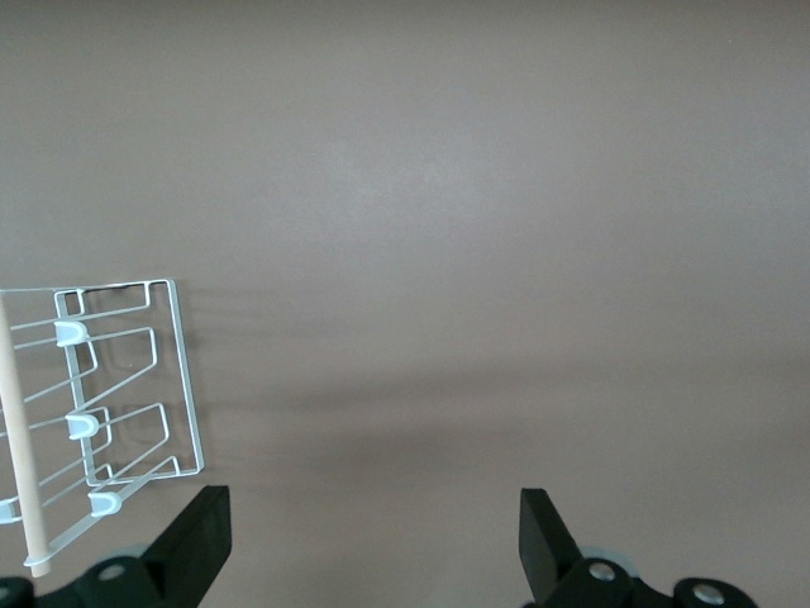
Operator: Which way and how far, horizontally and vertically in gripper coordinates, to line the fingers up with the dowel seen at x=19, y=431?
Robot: Go 303 mm left and 55 mm down.
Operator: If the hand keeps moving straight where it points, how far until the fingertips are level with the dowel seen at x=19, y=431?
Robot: About 223 mm along the axis.
